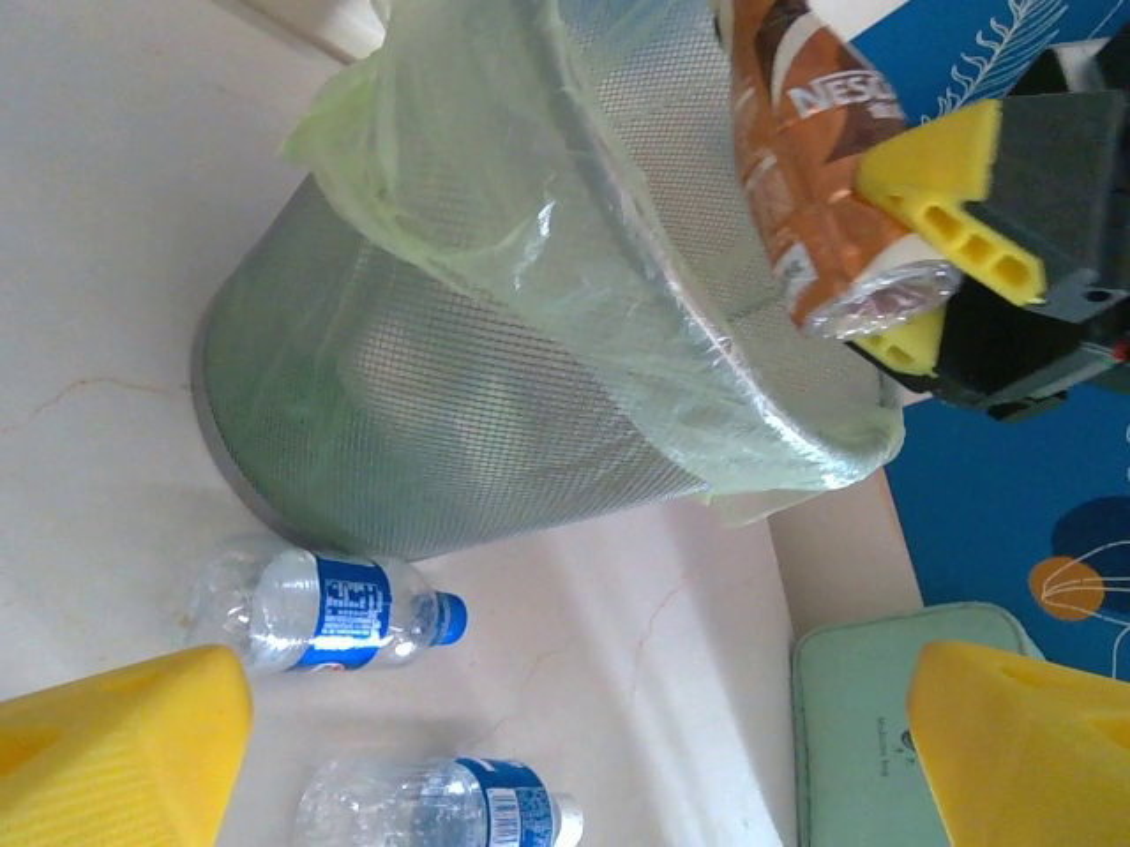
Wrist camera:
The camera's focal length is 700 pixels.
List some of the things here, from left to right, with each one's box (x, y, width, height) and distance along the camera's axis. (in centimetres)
1. clear plastic bottle: [187, 535, 281, 137], 30.1 cm
2. mesh trash can: [194, 0, 708, 559], 19.4 cm
3. clear plastic bottle: [293, 755, 290, 92], 35.3 cm
4. light green case: [793, 603, 247, 244], 63.1 cm

